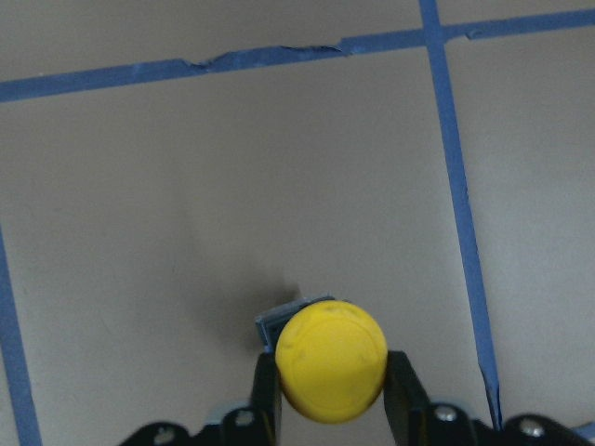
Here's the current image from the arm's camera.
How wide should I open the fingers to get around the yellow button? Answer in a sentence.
I'd say 3.7cm.

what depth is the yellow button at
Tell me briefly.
Looks like 14.6cm.

